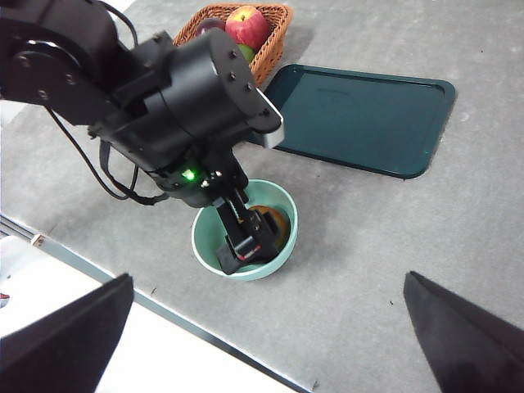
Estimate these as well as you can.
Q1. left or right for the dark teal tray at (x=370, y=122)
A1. right

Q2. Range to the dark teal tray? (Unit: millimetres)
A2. 496 millimetres

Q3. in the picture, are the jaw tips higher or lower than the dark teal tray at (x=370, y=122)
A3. lower

